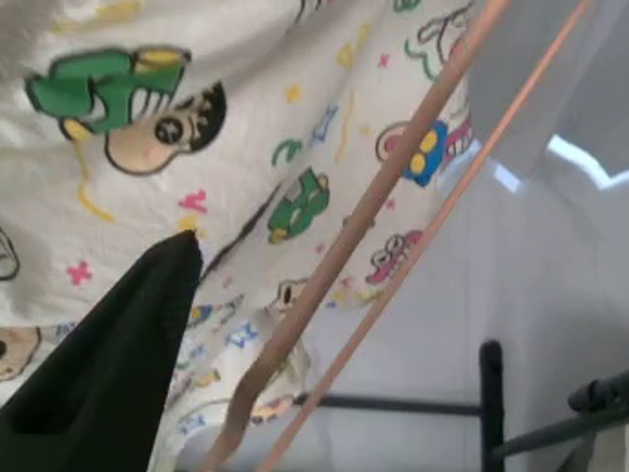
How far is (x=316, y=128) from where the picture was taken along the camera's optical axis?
314mm

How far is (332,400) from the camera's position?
1053mm

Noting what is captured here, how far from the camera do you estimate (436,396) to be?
104.4 cm

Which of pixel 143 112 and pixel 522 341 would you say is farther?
pixel 522 341

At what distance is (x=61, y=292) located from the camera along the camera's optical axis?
0.734 ft

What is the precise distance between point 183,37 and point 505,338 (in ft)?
3.289

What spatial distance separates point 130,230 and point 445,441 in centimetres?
90.7

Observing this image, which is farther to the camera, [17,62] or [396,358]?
[396,358]

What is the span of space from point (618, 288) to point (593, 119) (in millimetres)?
327

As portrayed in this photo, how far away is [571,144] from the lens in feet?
3.746

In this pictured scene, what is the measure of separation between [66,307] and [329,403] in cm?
87.8

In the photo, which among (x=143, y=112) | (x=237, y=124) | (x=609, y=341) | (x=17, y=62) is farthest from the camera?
(x=609, y=341)

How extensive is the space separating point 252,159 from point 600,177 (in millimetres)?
1065

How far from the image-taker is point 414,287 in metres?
1.121

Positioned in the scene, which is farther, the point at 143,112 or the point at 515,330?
the point at 515,330

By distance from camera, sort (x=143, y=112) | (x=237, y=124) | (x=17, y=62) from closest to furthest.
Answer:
(x=17, y=62), (x=143, y=112), (x=237, y=124)

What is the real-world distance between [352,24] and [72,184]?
5.65 inches

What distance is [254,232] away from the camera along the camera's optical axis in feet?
1.112

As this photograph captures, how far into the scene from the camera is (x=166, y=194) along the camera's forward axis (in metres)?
0.256

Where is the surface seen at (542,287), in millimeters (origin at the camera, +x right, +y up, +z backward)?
(441, -98, -1097)

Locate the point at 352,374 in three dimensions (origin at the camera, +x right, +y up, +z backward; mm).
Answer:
(73, -253, -1072)

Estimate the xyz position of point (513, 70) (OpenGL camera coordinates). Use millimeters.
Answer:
(329, 273, -956)

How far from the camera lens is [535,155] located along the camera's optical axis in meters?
1.090
